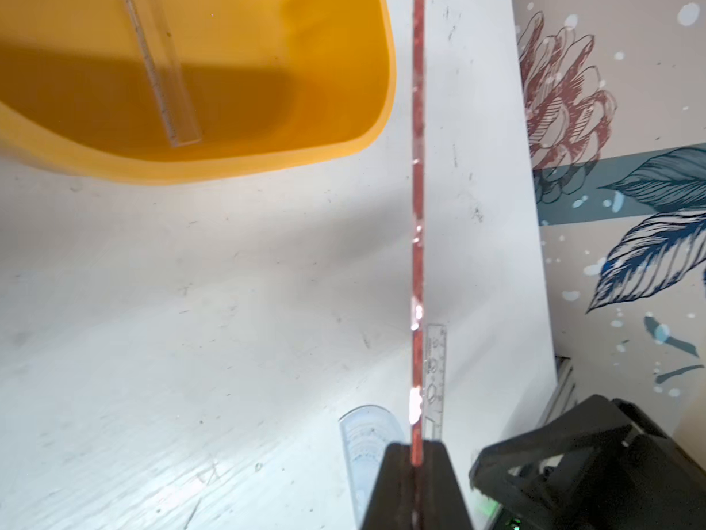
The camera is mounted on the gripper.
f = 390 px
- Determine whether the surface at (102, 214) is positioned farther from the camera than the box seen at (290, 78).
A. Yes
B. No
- B.
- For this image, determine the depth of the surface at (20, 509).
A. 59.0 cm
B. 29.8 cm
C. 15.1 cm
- C.
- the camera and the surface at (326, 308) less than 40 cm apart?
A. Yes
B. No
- A.
